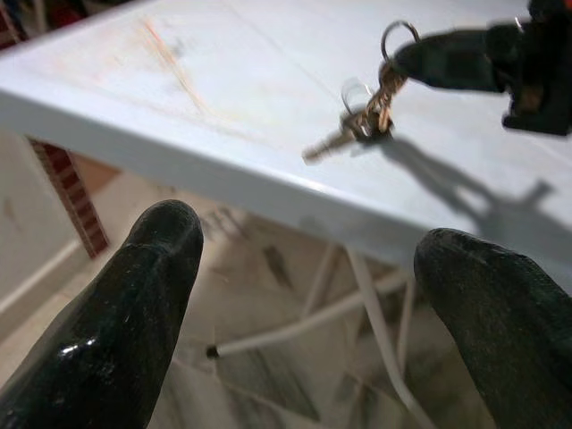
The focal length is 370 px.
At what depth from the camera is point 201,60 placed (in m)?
0.34

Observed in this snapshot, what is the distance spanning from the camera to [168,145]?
0.25 m

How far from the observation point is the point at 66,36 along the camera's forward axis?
0.36m

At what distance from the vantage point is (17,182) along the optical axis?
0.80 m

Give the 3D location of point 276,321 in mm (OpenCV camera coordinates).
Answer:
(-25, 279, 921)

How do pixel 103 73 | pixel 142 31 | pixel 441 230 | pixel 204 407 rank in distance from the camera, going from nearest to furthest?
pixel 441 230, pixel 103 73, pixel 142 31, pixel 204 407

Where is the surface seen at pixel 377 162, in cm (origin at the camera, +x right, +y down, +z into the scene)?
(6.2, -3.3, 24.8)

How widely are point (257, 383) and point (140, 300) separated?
862mm

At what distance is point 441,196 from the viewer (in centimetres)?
22.8

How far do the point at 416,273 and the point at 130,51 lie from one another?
0.35m

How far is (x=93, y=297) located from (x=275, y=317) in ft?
2.97

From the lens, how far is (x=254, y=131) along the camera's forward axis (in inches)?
10.48

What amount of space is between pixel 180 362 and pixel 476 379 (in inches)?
34.94

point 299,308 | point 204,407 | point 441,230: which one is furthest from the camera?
point 299,308

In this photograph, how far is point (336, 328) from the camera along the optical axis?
36.34 inches

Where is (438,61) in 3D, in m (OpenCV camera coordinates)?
(0.074, -0.073, 0.177)

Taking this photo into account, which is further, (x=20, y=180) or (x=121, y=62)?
(x=20, y=180)

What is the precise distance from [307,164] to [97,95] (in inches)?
7.09

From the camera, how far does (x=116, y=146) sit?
266 mm

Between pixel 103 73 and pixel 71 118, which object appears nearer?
pixel 71 118

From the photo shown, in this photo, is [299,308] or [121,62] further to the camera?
[299,308]

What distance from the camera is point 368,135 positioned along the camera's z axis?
260 mm

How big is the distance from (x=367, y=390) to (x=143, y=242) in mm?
892
